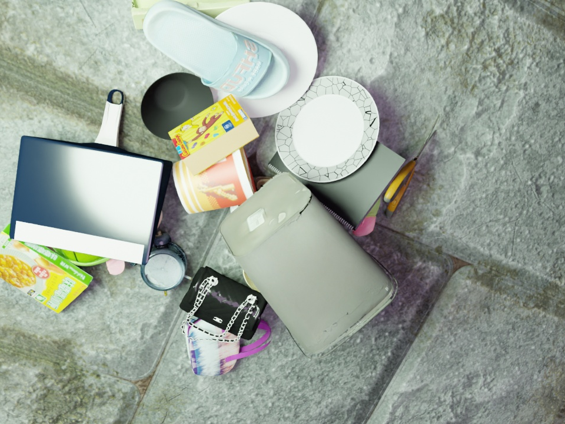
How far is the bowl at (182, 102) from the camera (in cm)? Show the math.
Opposite edges: (144, 124), (200, 79)
Physical size across the view: about 12.2 cm
Size in pixels = sqrt((200 - 144)^2 + (124 - 79)^2) = 72 px
Focal length: about 540 px
Distance = focal length * physical size / size in pixels = 540 * 12.2 / 72 = 91.5 cm
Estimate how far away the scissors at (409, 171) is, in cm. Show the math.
Opposite edges: (439, 114), (388, 216)
Physical size across the view: about 20.8 cm
Size in pixels = sqrt((439 - 388)^2 + (216 - 114)^2) = 114 px
Distance = focal length * physical size / size in pixels = 540 * 20.8 / 114 = 98.5 cm
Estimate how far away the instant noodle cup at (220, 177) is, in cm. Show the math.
Opposite edges: (176, 190), (252, 175)
Physical size across the view: about 13.5 cm
Size in pixels = sqrt((252 - 176)^2 + (190 - 175)^2) = 77 px
Distance = focal length * physical size / size in pixels = 540 * 13.5 / 77 = 94.7 cm
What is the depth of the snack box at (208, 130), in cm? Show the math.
Opposite edges: (179, 156), (247, 114)
Physical size across the view: about 13.3 cm
Size in pixels = sqrt((247 - 179)^2 + (156 - 114)^2) = 80 px
Distance = focal length * physical size / size in pixels = 540 * 13.3 / 80 = 89.8 cm
